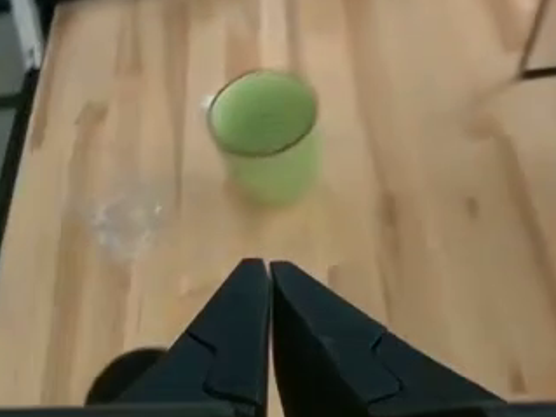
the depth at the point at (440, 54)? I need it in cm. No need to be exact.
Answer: 59 cm
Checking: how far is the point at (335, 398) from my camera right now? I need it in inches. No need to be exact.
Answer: 3 in
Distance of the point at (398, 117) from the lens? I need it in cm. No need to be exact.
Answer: 56 cm
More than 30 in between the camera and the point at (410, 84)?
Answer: no
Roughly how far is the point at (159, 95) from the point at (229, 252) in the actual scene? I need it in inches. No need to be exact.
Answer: 8 in
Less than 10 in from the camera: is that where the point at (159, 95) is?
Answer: no
